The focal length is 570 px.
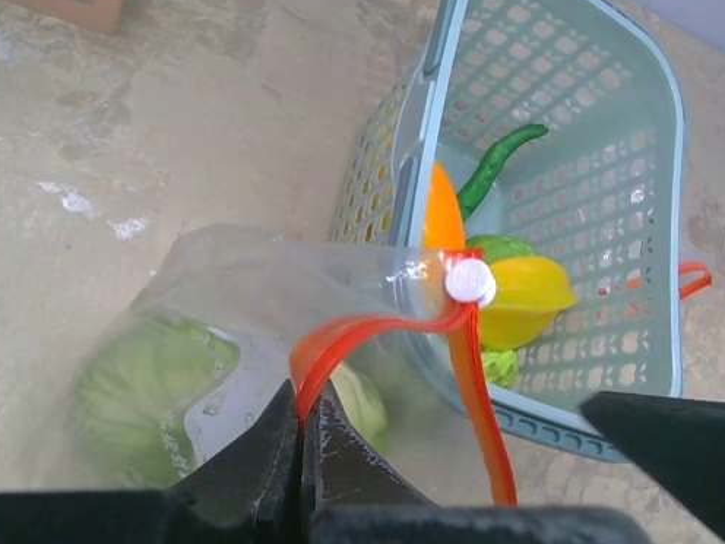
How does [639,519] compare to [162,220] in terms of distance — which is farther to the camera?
[639,519]

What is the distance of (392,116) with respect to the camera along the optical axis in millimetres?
357

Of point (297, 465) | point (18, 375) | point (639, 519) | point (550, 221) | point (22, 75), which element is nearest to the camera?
point (297, 465)

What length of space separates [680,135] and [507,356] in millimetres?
191

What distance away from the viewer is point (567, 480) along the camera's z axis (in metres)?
0.497

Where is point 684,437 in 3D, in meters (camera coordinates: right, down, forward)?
(0.107, 0.055, 0.189)

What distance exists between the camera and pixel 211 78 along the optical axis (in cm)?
43.3

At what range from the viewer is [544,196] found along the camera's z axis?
49.4 centimetres

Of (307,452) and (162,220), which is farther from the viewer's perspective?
(162,220)

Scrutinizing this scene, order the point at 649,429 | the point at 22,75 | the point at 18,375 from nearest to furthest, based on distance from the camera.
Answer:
the point at 649,429
the point at 18,375
the point at 22,75

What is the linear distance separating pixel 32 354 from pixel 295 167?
22.9 cm

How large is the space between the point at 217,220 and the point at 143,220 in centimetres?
5.0

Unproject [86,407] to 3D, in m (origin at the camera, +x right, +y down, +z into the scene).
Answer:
(-0.163, 0.080, 0.325)

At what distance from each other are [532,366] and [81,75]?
0.382 meters

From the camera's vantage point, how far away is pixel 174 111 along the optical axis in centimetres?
41.1

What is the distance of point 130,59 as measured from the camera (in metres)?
0.406

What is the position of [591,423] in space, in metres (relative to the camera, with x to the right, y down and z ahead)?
(0.082, 0.055, 0.206)

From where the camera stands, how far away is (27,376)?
0.324 meters

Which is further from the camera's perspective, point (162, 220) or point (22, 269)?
point (162, 220)

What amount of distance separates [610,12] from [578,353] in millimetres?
230

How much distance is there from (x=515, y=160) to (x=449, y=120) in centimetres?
7.1

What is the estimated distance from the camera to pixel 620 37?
0.403m

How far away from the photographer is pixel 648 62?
1.337ft
